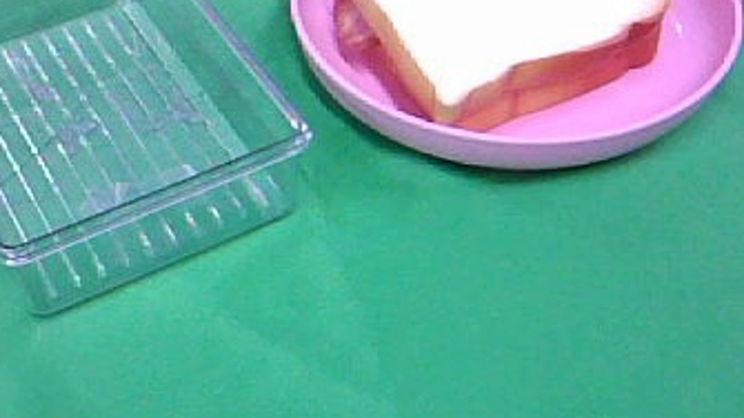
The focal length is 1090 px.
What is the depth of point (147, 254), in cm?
45.7
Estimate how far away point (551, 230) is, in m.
0.467
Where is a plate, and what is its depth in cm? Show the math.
Location: (611, 121)
Opposite edges: (292, 16), (742, 16)
Apparent size = 742 − 292 = 450 px
True size ≈ 20.8 cm
Depth = focal length × true size ÷ apparent size = 1090 × 20.8 ÷ 450 = 50.4 cm
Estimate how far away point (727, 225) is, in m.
0.467
